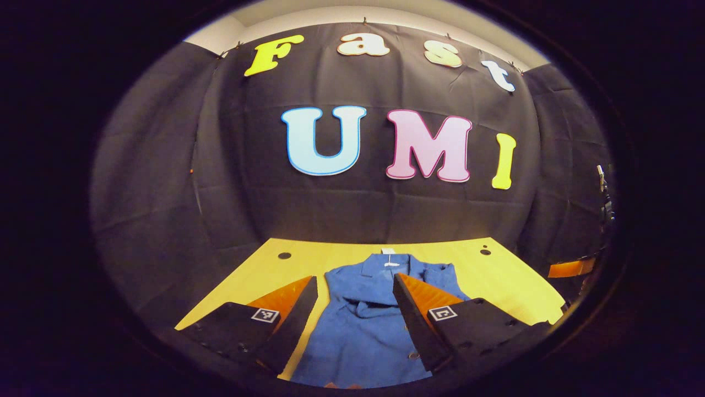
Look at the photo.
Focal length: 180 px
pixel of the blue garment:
(366, 320)
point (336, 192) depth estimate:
71.9 centimeters
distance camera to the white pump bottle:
not in view
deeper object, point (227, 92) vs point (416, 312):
point (227, 92)
